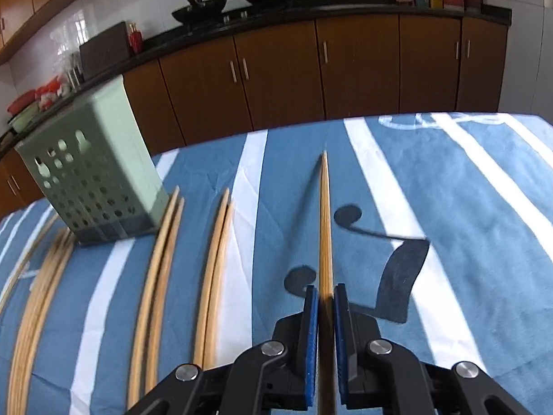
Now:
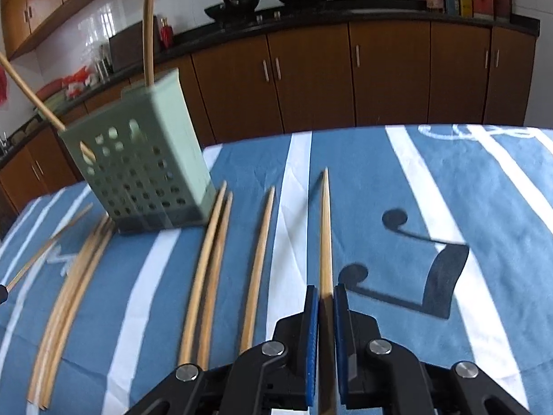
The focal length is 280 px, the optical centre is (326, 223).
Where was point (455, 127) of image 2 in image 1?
[418, 116]
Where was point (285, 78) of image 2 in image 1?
[252, 79]
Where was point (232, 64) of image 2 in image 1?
[199, 66]
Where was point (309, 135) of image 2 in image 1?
[264, 134]
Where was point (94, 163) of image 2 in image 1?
[49, 176]
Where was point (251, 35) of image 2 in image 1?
[218, 37]
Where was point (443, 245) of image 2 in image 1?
[400, 241]
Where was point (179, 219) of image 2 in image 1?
[133, 228]
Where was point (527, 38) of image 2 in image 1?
[499, 27]
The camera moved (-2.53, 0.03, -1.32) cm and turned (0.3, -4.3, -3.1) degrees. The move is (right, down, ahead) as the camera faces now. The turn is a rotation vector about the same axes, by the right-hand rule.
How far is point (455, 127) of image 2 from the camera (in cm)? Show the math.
In image 1: (418, 116)
Lens distortion: too large to triangulate
Estimated depth ≈ 36.7 cm
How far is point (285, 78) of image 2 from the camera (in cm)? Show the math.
In image 1: (252, 79)
Lens distortion: too large to triangulate
Estimated depth ≈ 120.9 cm
